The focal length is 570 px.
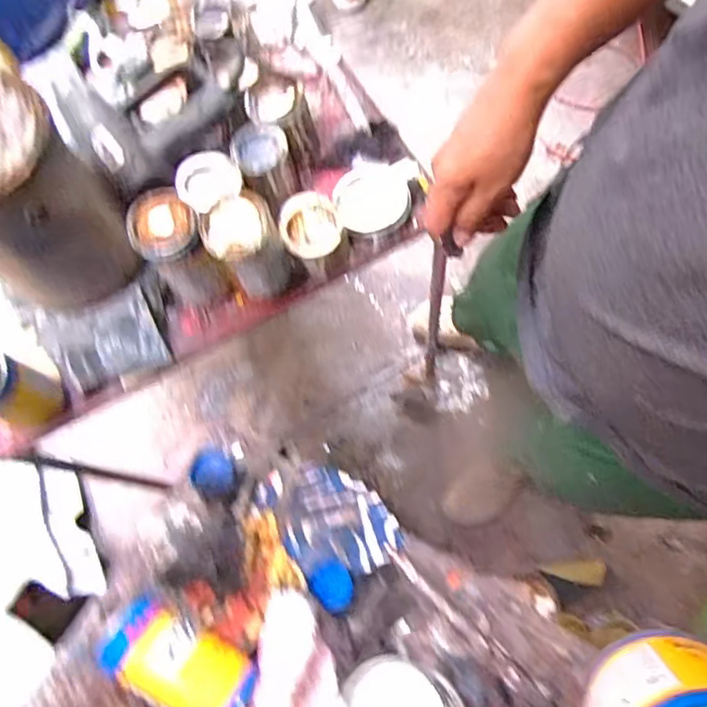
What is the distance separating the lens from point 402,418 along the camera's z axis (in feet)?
4.459

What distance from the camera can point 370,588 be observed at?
0.572 m

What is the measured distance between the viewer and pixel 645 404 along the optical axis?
33.2cm

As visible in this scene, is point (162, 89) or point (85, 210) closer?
point (85, 210)

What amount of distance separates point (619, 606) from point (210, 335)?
1045 mm

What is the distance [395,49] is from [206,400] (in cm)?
116.2

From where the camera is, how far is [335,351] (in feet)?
4.864

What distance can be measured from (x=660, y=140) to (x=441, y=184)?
0.199 meters

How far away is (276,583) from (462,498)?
84.3 centimetres

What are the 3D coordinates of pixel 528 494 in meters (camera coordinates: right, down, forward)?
(0.410, 0.330, 1.298)

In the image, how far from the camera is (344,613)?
55.9 cm

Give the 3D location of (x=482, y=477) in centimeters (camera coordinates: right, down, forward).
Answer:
(30.6, 29.2, 132.2)

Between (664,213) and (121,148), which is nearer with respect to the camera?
(664,213)

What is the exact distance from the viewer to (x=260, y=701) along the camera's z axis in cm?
49.7

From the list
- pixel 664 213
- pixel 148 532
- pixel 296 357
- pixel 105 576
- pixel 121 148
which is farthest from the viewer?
pixel 296 357

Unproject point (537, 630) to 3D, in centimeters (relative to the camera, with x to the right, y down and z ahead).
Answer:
(18.5, 27.8, 55.2)

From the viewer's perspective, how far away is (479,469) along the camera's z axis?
132.8 cm

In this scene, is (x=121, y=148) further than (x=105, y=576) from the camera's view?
No

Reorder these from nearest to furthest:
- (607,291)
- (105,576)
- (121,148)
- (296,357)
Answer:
(607,291) < (121,148) < (105,576) < (296,357)

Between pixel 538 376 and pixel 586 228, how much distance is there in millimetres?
223

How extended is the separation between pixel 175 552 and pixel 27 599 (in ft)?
2.175

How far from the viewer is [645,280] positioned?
29.3 cm

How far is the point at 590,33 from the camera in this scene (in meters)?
0.395
